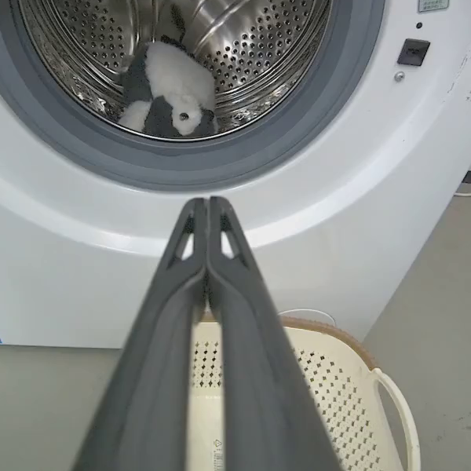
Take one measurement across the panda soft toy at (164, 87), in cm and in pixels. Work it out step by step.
Real size ≈ 14.0 cm
Endpoints: (123, 87), (214, 87)
Size in pixels = 214 - 123 = 91 px
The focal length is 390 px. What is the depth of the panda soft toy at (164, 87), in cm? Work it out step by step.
Distance = focal length × real size / size in pixels = 390 × 14.0 / 91 = 60.0 cm
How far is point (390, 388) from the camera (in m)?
0.407
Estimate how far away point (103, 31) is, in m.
0.671
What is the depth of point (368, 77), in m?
0.342
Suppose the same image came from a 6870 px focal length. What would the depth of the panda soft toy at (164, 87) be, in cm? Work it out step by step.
Distance = focal length × real size / size in pixels = 6870 × 14.0 / 91 = 1056.9 cm
